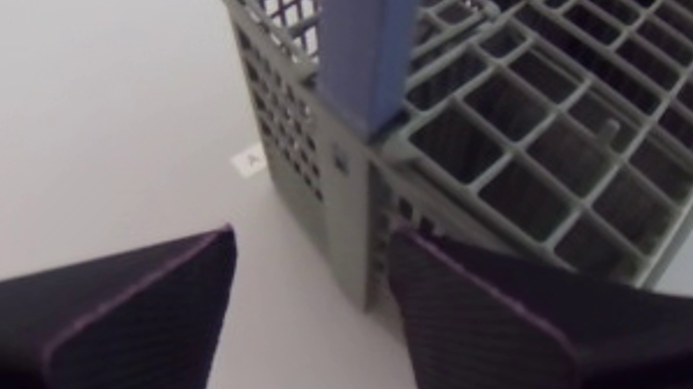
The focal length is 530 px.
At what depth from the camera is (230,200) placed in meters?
0.245

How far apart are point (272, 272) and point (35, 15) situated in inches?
11.03

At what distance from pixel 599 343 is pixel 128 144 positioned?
0.859 ft

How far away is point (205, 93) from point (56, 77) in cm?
10.8

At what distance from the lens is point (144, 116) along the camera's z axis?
273 millimetres

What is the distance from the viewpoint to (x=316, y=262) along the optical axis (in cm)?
22.7

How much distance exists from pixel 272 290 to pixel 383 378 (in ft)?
0.196

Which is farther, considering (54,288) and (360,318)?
(360,318)

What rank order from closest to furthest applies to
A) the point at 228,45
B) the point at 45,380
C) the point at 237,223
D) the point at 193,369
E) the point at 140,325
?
the point at 45,380 < the point at 140,325 < the point at 193,369 < the point at 237,223 < the point at 228,45

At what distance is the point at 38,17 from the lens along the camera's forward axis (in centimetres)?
32.8

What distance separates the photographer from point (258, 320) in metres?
0.214

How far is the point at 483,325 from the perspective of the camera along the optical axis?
0.067 meters

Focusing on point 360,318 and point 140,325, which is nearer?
point 140,325

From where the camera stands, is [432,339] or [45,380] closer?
[45,380]

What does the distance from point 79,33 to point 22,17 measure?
0.071 metres

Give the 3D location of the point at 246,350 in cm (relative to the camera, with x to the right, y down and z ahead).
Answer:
(-3.9, 6.5, 20.6)

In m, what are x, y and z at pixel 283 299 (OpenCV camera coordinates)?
(-0.026, 0.045, 0.218)

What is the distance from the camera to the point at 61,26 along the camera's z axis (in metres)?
0.321

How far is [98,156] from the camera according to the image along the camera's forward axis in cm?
25.9

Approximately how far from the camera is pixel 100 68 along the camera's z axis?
0.970 ft

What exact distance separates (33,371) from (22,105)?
30.6 cm

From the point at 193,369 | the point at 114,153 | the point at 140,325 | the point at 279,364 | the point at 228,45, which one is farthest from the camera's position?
the point at 228,45

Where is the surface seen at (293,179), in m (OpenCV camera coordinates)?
(-0.021, -0.006, 0.209)
